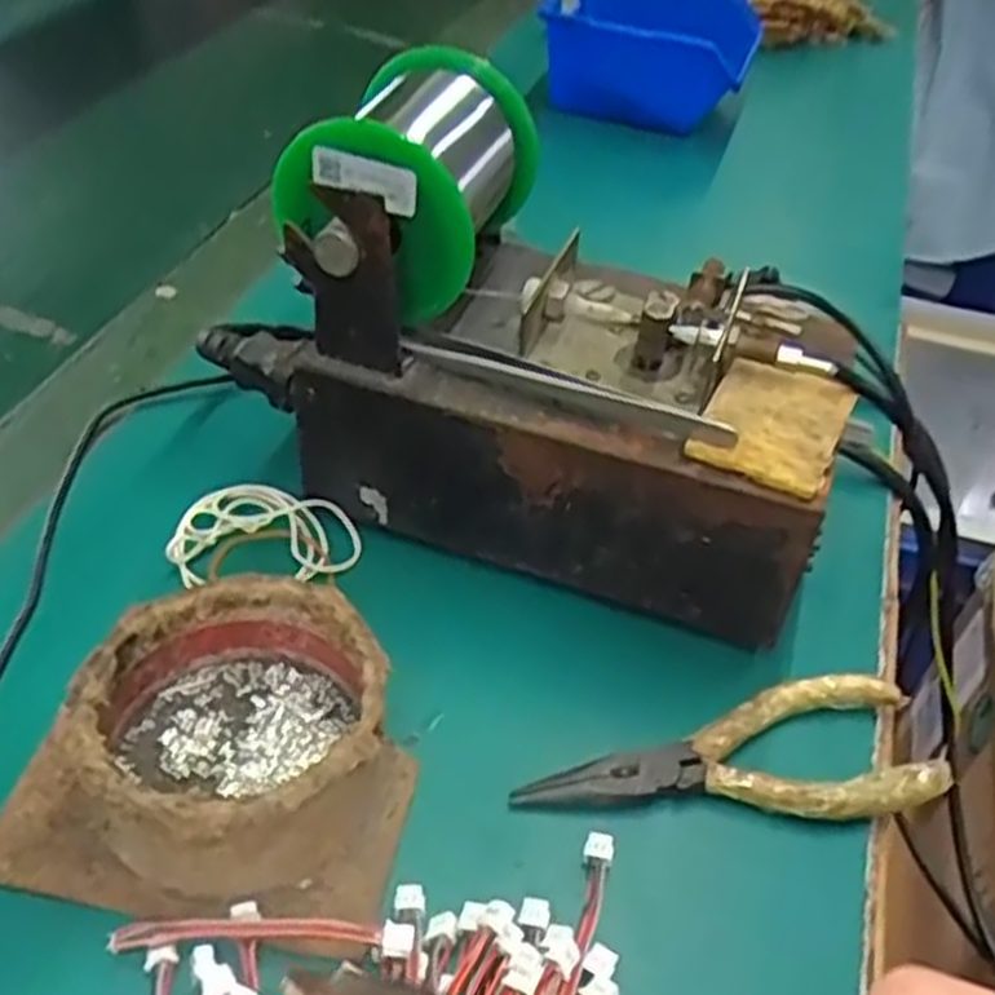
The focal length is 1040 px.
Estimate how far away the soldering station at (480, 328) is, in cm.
37.1
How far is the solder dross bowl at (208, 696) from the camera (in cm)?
29.5
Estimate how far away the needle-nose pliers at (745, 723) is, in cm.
32.2
